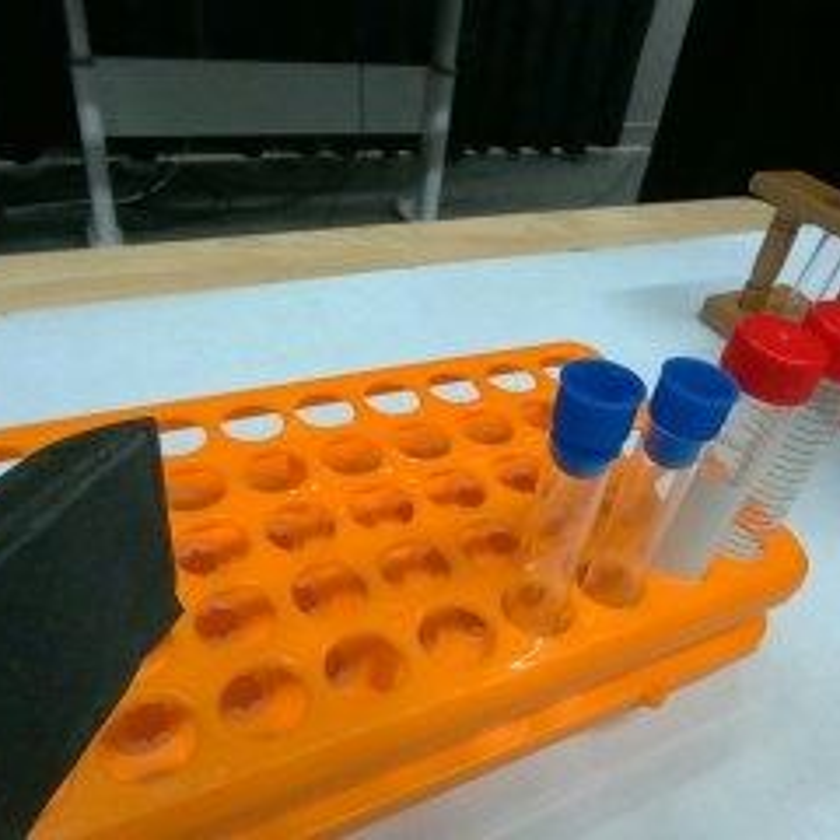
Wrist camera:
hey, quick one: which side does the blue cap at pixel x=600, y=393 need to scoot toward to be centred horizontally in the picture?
Left.
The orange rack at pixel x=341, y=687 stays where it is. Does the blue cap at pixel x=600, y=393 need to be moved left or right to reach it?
Left.
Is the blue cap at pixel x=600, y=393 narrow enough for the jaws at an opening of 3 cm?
Yes.
